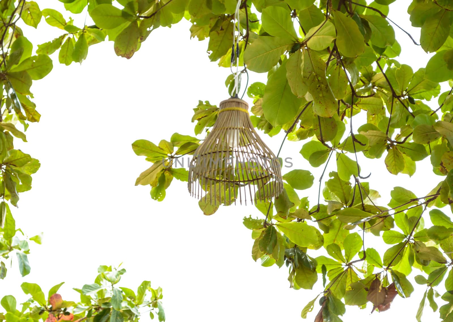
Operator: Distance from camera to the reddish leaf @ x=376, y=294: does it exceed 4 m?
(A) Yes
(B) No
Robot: (B)
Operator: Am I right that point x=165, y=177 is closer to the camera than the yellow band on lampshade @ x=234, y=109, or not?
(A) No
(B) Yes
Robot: (A)
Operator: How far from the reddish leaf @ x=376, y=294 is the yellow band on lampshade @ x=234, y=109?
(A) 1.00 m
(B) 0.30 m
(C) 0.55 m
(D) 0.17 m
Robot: (A)
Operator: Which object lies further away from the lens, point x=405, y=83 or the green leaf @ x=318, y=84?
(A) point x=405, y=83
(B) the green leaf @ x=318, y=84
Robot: (A)
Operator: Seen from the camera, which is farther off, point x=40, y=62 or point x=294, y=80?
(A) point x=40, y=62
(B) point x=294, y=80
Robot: (A)
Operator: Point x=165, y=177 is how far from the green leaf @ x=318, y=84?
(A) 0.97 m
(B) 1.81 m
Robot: (A)
